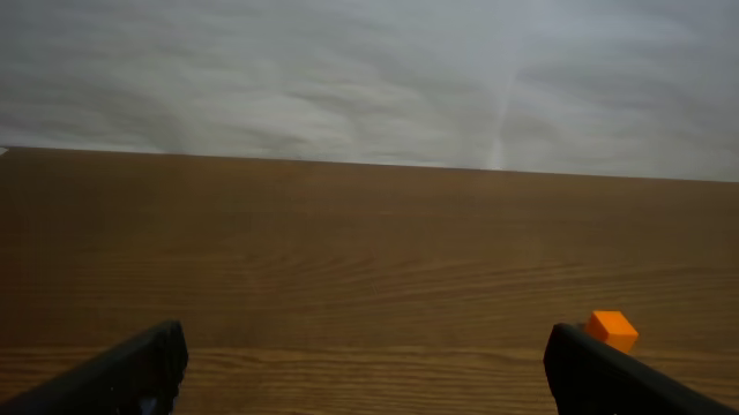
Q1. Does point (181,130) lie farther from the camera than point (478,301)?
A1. yep

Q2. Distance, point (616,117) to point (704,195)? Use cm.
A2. 20.8 cm

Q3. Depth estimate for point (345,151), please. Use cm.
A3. 63.9 cm

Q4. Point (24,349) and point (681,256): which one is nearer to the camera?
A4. point (24,349)

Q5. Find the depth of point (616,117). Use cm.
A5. 62.1 cm

